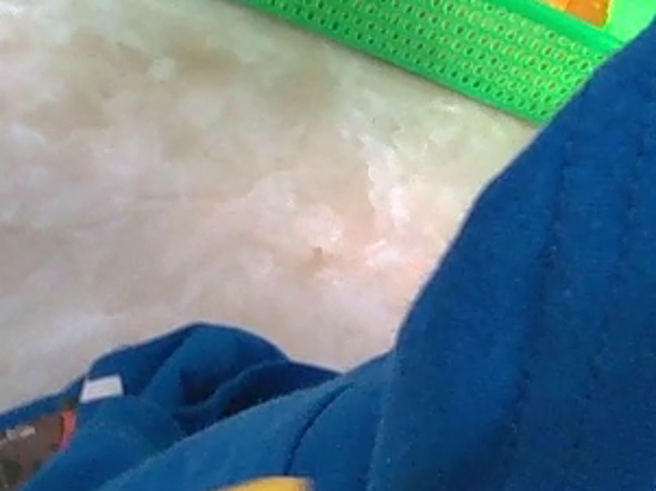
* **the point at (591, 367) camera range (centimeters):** 7.6
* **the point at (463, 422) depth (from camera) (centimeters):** 8.3
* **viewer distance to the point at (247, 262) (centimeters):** 39.8
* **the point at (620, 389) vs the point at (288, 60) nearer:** point at (620, 389)
